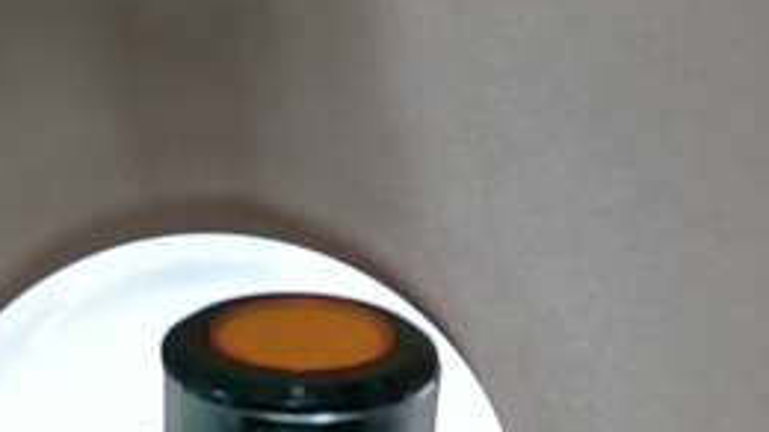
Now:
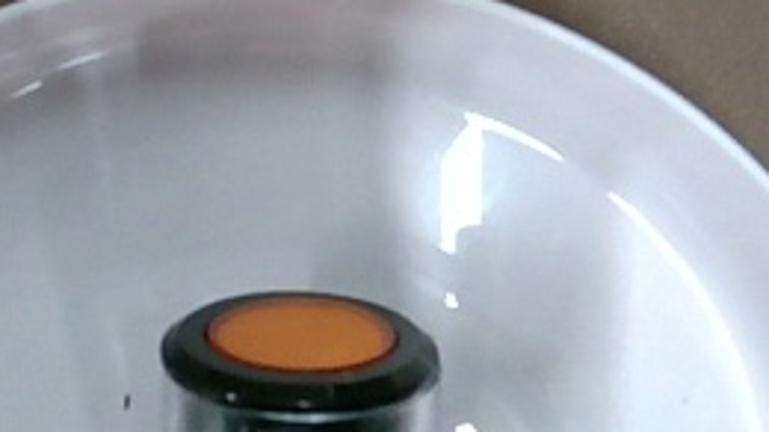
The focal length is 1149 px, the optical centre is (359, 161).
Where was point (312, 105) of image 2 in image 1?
[206, 290]
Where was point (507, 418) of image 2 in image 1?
hidden
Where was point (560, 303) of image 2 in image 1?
hidden
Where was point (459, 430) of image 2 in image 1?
out of view
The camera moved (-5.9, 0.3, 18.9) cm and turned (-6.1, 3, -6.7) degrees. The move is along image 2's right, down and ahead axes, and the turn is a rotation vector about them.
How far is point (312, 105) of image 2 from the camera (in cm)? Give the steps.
Same point in image 1: (206, 290)
Lens distortion: small
Corrected for the turn = (206, 290) rotated by (6.1, -3, 6.7) degrees = (138, 146)
Disparity in x = 138 - 312 = -174 px
Pixels from centre = 138 - 359 = -221 px
Depth = (focal length × move right - pixels from centre × move ahead) / disparity = (1149 × (-5.9) - (-221) × 18.9) / (-174) = (-6779.1 - (-4176.9)) / (-174) = -2602.2 / (-174) = 15.0 cm
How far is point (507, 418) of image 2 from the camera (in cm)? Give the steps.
Same point in image 1: hidden, so can't triangulate
Depth ≈ 16.6 cm
